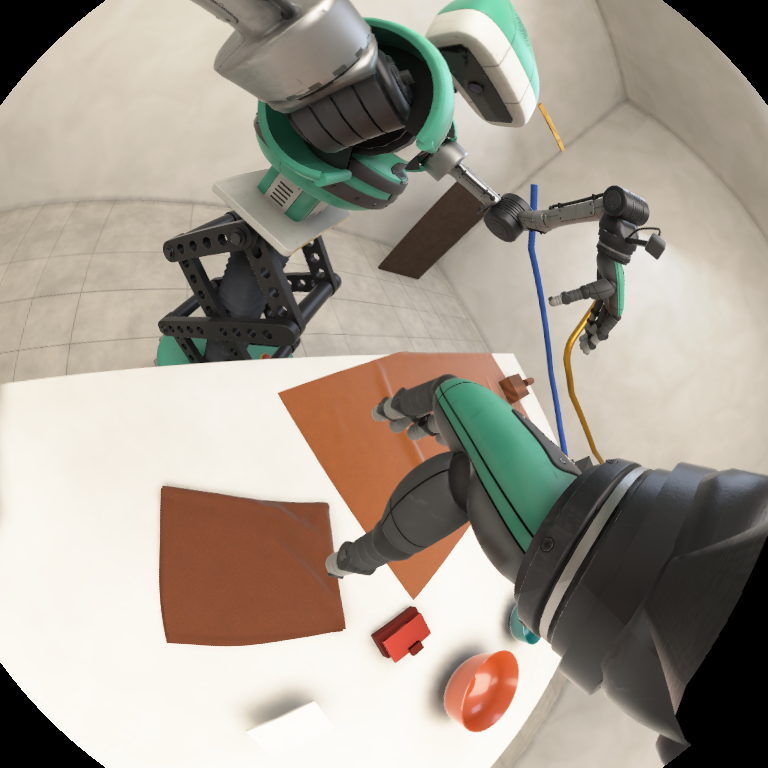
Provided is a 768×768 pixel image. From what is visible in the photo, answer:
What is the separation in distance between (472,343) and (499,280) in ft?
2.603

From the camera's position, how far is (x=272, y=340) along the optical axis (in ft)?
1.784

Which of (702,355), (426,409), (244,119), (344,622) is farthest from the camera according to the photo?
(702,355)

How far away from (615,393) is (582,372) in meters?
0.393

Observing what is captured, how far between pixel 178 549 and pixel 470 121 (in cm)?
283.0

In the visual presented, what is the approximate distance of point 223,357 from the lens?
72.3 centimetres

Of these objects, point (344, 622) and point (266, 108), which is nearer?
point (266, 108)

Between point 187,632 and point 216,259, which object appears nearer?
point 187,632

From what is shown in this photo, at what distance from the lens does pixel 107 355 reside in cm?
78.4

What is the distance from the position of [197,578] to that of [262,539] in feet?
0.343

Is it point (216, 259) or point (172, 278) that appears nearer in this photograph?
point (172, 278)

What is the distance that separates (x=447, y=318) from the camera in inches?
106.97

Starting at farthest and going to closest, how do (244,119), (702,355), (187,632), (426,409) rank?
1. (702,355)
2. (244,119)
3. (187,632)
4. (426,409)

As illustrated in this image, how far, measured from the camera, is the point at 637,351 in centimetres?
184.5

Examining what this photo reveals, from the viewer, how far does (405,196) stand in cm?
220.2

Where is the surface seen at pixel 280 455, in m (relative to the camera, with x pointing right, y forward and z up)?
(-0.151, 0.389, -0.104)

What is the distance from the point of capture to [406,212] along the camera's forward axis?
239.9cm

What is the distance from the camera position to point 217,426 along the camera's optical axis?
349 mm

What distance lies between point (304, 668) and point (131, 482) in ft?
1.080

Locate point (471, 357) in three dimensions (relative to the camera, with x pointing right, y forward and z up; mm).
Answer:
(288, 909, 87)

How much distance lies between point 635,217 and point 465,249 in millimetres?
3161

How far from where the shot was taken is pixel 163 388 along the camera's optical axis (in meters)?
0.318

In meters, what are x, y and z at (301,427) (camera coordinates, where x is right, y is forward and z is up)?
(-0.129, 0.432, -0.068)
